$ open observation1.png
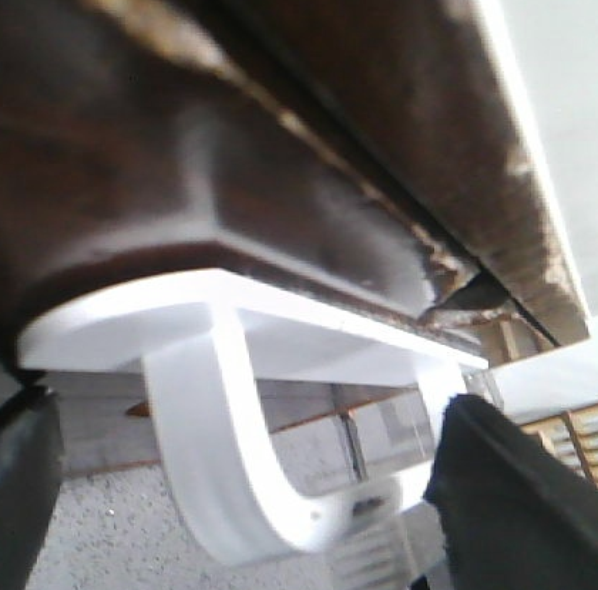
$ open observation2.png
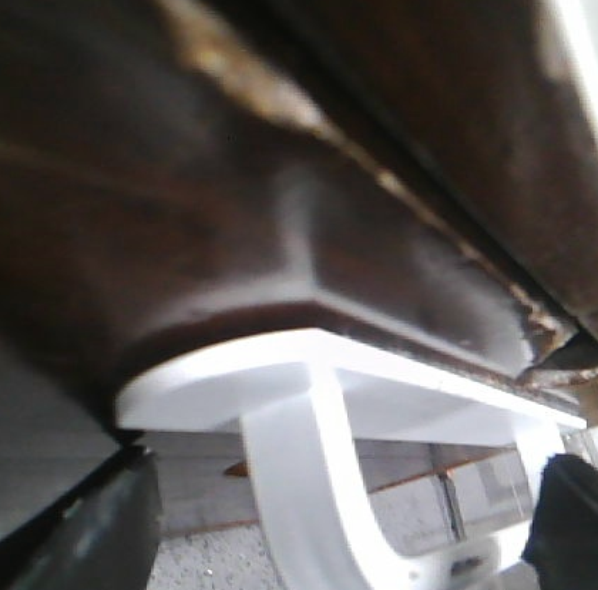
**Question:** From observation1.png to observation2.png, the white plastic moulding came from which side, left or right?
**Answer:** Left

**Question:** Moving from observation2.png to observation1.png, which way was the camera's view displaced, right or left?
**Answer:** Right

